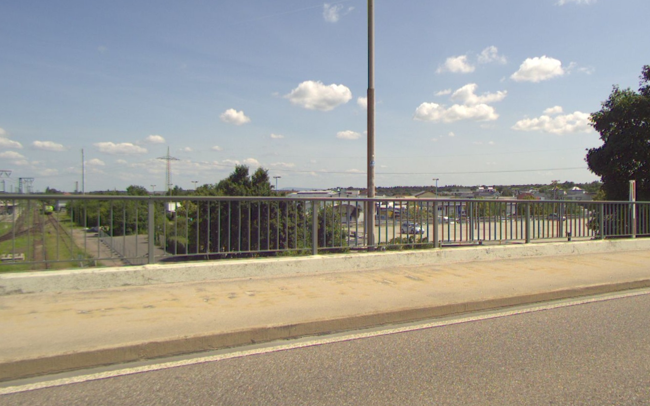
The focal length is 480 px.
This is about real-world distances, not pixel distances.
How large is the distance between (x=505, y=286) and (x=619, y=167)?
23.1m

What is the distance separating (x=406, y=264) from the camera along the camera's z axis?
8253mm

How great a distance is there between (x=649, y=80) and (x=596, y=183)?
237 inches

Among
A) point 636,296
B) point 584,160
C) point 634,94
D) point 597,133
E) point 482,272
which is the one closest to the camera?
point 636,296

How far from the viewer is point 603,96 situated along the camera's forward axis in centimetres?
2403

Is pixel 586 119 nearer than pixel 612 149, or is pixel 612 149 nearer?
pixel 612 149

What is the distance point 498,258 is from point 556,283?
2.22 m

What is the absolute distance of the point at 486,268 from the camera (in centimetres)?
796

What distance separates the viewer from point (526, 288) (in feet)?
21.1

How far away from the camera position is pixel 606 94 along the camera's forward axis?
918 inches

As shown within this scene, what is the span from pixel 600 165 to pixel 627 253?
1604cm

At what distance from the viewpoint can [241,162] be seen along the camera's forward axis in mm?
49028

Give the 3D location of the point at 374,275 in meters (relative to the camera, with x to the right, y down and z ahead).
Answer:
(0.76, 1.05, 7.21)

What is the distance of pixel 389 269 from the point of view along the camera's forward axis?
763 cm

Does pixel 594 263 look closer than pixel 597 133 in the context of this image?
Yes

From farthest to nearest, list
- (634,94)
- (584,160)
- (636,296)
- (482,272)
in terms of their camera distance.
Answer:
(584,160)
(634,94)
(482,272)
(636,296)

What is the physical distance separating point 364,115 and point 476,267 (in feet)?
10.6

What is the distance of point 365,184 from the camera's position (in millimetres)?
8720

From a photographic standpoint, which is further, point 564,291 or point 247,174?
point 247,174

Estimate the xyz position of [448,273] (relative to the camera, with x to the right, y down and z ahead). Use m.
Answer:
(1.93, 1.05, 7.47)

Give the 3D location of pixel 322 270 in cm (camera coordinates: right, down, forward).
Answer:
(-3, 102, 773)

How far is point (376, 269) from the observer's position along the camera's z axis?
7805 mm

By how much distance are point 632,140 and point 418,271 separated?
65.2 feet
